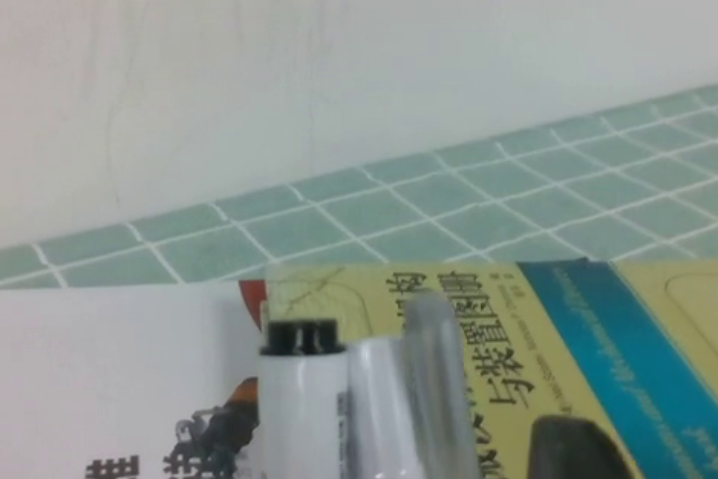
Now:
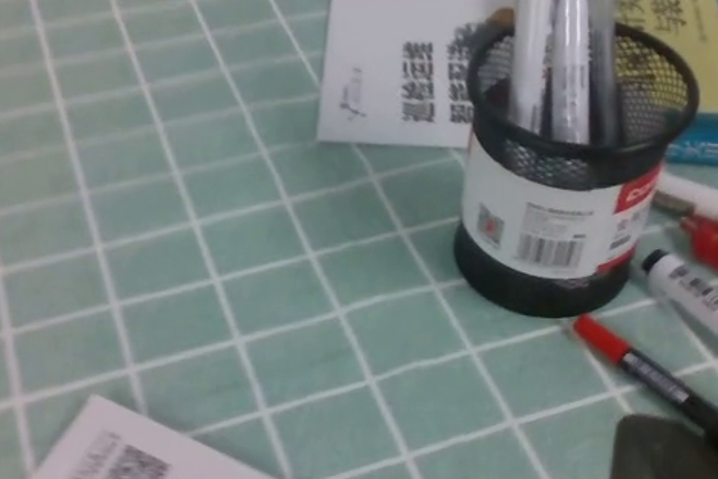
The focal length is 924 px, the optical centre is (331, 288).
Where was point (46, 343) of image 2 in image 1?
out of view
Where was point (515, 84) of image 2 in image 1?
out of view
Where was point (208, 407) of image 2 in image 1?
out of view
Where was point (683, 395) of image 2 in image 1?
out of view
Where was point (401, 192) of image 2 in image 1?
out of view
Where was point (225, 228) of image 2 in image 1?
out of view
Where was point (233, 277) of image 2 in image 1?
out of view
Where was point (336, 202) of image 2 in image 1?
out of view
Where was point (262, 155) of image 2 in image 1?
out of view
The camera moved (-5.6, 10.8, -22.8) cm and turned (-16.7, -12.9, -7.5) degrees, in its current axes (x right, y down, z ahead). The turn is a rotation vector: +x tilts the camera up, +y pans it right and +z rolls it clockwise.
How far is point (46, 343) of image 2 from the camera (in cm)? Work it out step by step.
Same point in image 1: out of view, so can't triangulate
Depth ~ 42.4 cm
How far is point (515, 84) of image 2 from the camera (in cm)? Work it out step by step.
Same point in image 1: out of view, so can't triangulate
Depth ~ 37.7 cm
